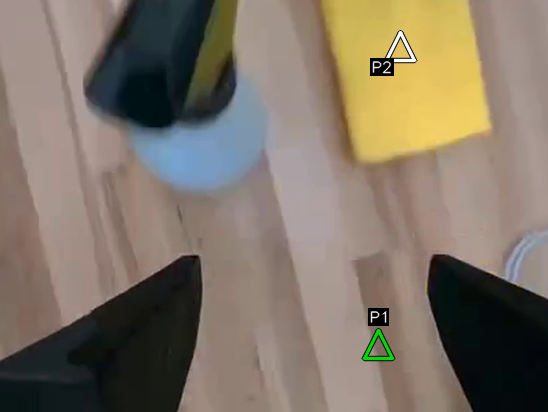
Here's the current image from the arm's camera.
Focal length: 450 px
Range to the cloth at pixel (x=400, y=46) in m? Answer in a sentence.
The distance from the camera to the cloth at pixel (x=400, y=46) is 0.337 m.
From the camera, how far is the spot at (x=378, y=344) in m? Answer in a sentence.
The image puts the spot at (x=378, y=344) at a depth of 0.355 m.
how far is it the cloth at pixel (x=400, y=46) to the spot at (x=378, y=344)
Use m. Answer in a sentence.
Between the cloth at pixel (x=400, y=46) and the spot at (x=378, y=344), the distance is 0.232 m.
